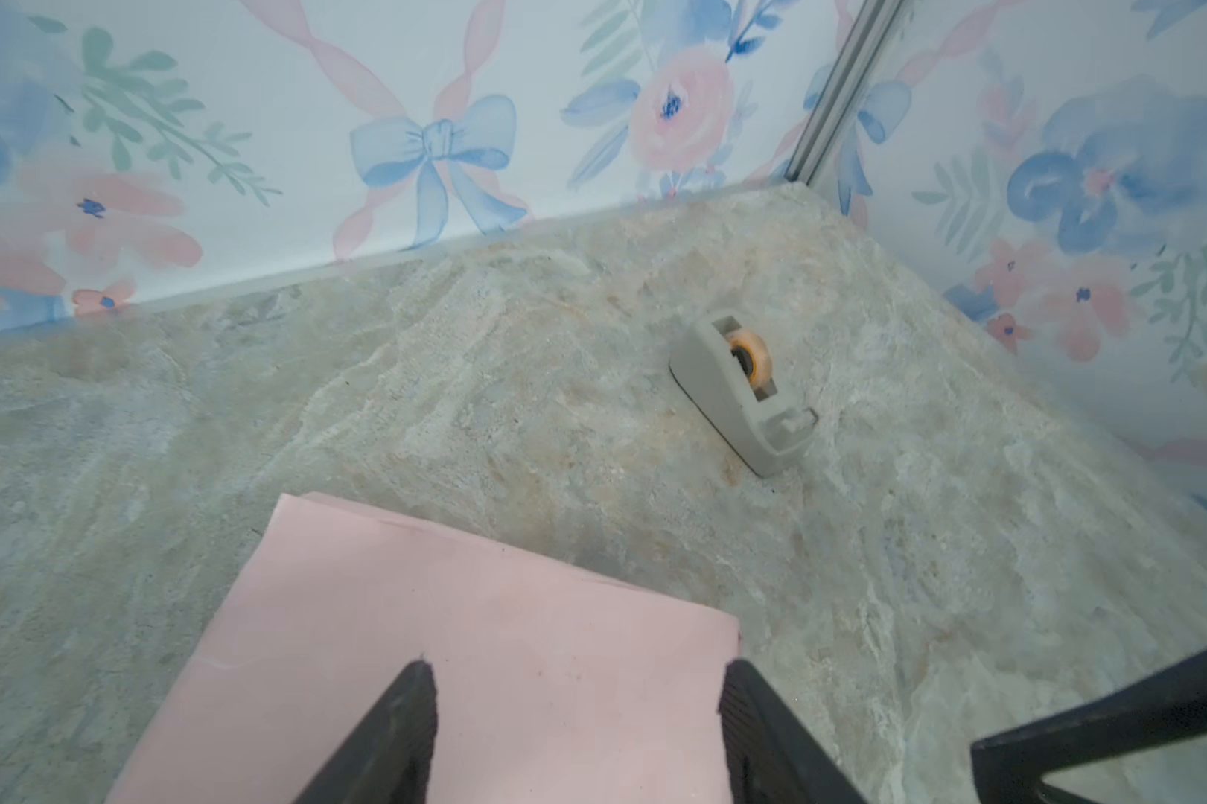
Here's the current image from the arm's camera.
Q1. What does the small beige tape dispenser at (739, 397) measure across? Roughly is fine.
A1. The span of the small beige tape dispenser at (739, 397) from edge to edge is 60 mm.

Q2. The length of the small beige tape dispenser at (739, 397) is what? Roughly is fine.
A2. Judging from the image, the small beige tape dispenser at (739, 397) is about 118 mm long.

Q3. Quick one: depth of the small beige tape dispenser at (739, 397)? Roughly is fine.
A3. The distance between the lens and the small beige tape dispenser at (739, 397) is 366 mm.

